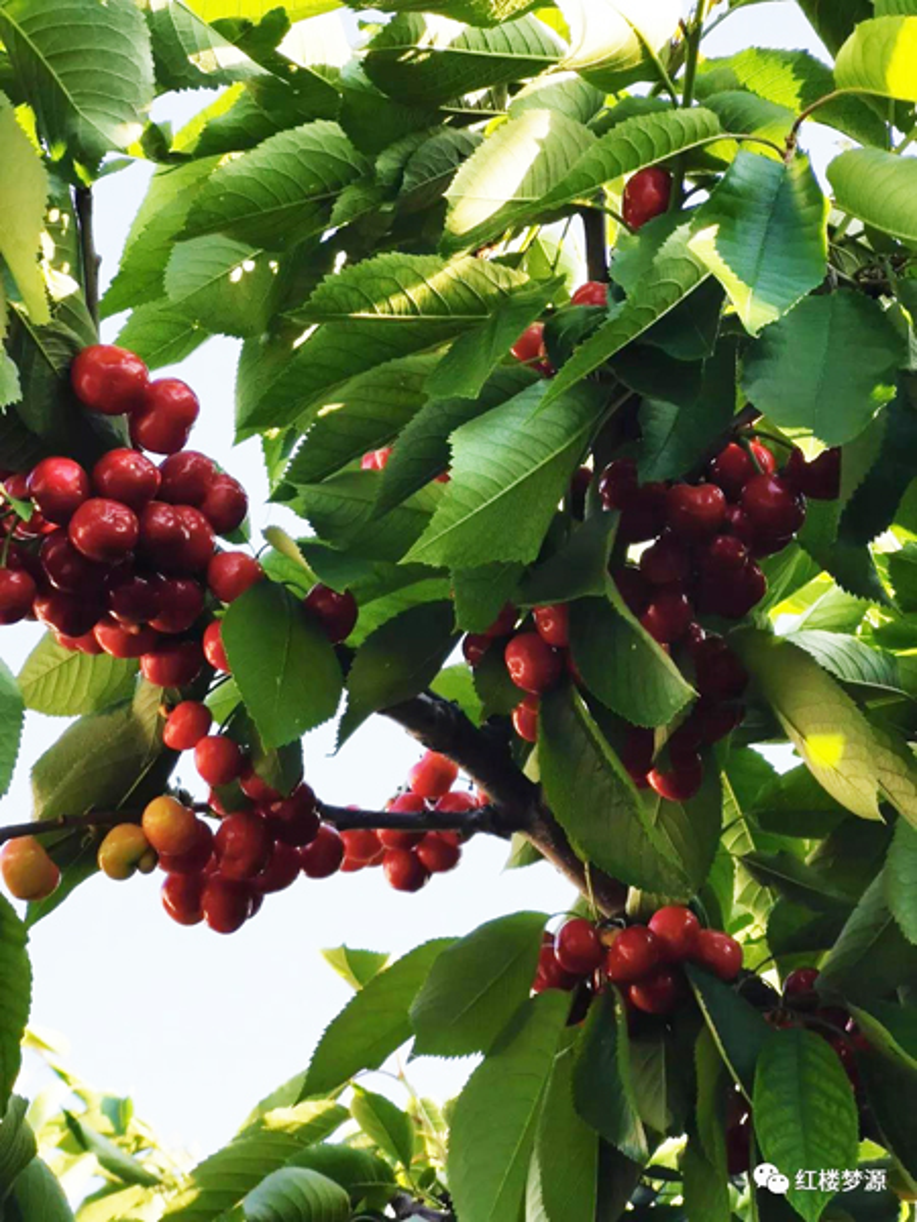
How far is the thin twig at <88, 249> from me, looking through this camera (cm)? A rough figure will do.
81 centimeters
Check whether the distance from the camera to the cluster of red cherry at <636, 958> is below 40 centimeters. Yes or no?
no
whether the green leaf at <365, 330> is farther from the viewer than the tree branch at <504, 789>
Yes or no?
no
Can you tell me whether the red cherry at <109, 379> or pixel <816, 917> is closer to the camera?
the red cherry at <109, 379>
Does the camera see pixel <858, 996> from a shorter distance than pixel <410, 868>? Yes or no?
yes
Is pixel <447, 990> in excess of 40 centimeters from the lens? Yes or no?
yes
